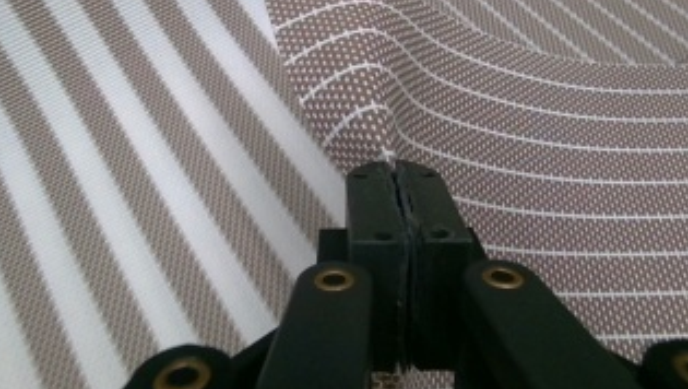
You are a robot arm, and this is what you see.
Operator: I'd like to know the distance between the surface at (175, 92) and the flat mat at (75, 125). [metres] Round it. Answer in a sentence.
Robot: The distance separating the surface at (175, 92) and the flat mat at (75, 125) is roughly 0.04 m.
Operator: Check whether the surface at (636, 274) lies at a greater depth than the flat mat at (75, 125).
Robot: No.
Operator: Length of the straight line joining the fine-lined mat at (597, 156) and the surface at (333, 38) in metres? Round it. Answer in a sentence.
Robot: As the crow flies, the fine-lined mat at (597, 156) to the surface at (333, 38) is 0.11 m.
